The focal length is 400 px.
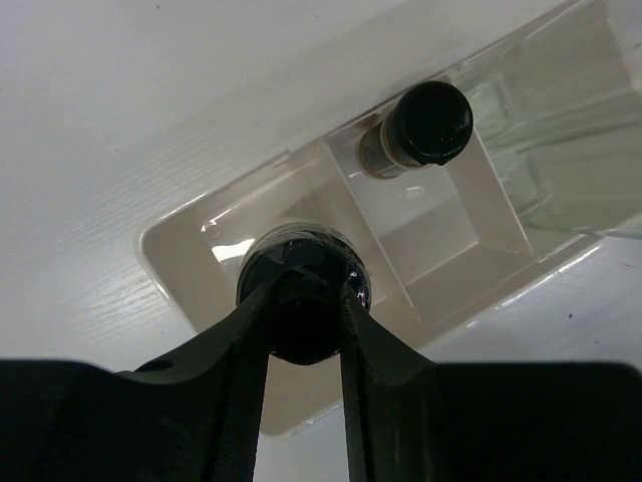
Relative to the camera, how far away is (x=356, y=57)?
294 mm

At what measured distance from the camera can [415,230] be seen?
31.1 cm

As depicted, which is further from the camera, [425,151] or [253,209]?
[253,209]

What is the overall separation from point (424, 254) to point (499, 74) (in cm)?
14.9

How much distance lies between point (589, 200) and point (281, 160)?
231mm

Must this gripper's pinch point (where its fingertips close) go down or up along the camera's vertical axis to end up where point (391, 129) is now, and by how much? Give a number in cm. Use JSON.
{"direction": "up", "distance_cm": 7.6}

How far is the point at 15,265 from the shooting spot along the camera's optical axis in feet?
0.930

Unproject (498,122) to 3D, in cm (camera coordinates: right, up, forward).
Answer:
(13.9, 9.6, 30.7)

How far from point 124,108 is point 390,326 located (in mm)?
243

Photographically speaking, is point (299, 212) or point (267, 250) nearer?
point (267, 250)

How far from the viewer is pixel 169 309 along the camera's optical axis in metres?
0.300

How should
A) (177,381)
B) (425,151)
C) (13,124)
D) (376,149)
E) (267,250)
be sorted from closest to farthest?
(177,381), (267,250), (425,151), (376,149), (13,124)

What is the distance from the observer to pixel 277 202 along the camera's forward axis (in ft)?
0.971

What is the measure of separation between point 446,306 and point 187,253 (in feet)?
0.550

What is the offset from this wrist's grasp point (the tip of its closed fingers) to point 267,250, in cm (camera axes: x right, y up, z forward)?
(-1.7, 1.4, 1.7)

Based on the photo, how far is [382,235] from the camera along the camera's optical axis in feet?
1.007

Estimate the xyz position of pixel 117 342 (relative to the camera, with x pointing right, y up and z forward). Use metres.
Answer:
(-0.155, -0.075, 0.298)

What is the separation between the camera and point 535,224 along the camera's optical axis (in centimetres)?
29.8

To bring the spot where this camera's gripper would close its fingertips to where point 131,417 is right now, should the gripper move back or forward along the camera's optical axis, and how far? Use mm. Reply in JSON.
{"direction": "back", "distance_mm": 105}

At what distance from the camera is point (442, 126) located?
0.195m

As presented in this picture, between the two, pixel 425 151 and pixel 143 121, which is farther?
pixel 143 121

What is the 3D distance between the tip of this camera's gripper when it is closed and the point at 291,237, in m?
0.028

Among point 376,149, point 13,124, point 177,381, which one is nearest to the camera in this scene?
point 177,381

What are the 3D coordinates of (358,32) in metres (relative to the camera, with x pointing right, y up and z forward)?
(0.028, 0.158, 0.292)

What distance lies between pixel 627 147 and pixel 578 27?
0.263 feet

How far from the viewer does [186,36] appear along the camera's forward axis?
279 mm
